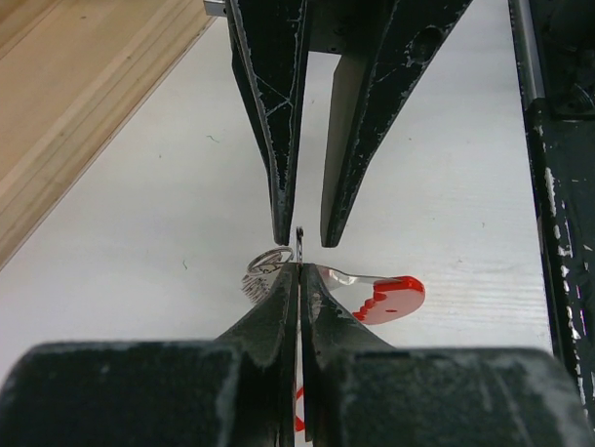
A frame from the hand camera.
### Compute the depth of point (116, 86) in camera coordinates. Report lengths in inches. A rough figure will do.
The camera is 15 inches from point (116, 86).

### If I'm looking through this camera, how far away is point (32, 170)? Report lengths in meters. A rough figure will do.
Looks like 0.36 meters.

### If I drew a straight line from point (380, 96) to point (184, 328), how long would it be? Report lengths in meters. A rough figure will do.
Roughly 0.28 meters.

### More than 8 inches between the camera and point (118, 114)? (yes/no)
yes

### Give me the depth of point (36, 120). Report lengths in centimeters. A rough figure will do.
44 centimeters, roughly.

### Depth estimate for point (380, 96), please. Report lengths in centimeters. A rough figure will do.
11 centimeters.

